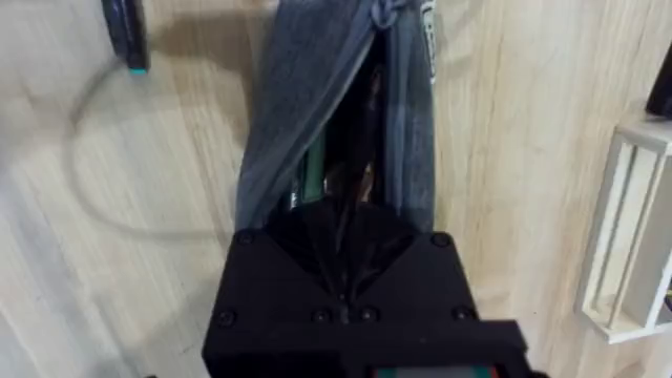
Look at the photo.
Relative to the camera, the spot at column 655, row 181 sits at a depth of 27.4 cm.
The camera is separated from the spot at column 18, row 143 by 21.4 cm.
In the real scene, the spot at column 110, row 186 and the spot at column 63, row 263 are separated by 6.4 cm, point to point.
From the viewpoint of this photo, the spot at column 110, row 186 is 23.3 cm away.
